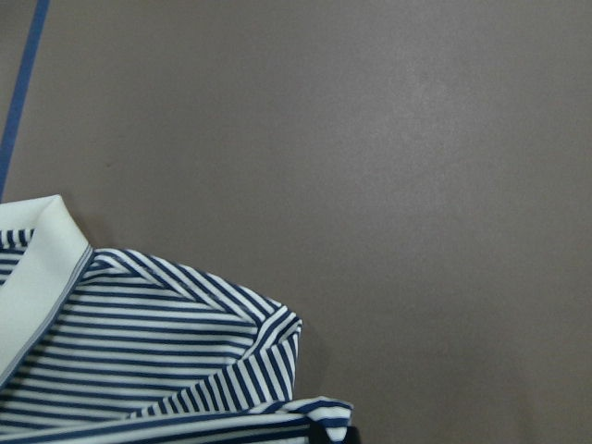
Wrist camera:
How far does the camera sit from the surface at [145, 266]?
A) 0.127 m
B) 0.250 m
B) 0.250 m

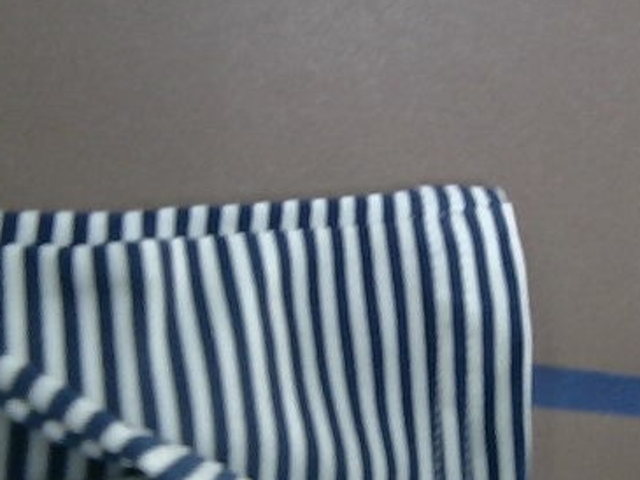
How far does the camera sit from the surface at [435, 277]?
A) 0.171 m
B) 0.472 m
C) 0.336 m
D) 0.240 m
A) 0.171 m

